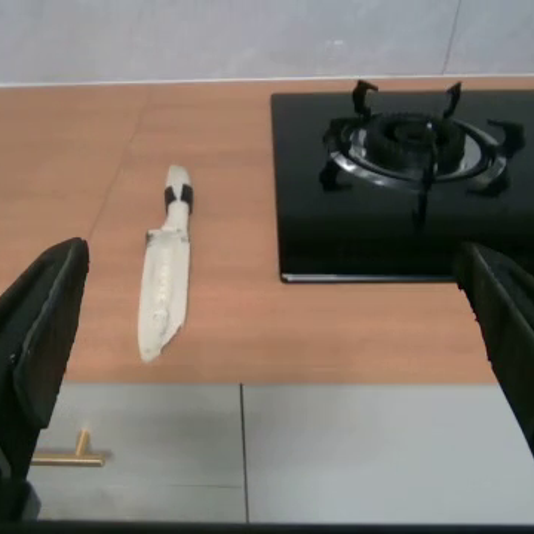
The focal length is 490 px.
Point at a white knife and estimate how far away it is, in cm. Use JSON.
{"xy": [163, 294], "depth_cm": 39.1}
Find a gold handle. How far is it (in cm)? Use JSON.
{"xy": [58, 457], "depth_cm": 46.9}
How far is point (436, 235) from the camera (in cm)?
44.7
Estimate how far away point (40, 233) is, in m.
0.472
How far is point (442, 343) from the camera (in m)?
0.362
